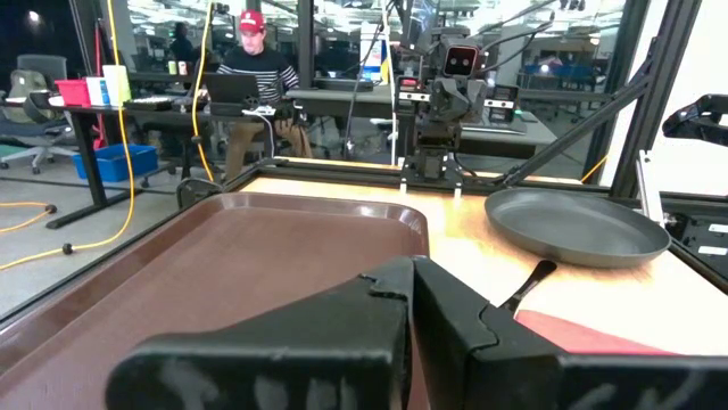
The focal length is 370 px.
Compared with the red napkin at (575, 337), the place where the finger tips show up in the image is higher.
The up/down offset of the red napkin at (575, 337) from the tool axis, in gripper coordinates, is 17.3 centimeters down.
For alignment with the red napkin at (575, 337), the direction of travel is right.
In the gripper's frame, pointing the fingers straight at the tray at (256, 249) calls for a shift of 16.0 centimeters to the left and 16.5 centimeters down.
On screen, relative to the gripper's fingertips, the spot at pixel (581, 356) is lower.
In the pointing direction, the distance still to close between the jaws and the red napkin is 18.3 centimeters.
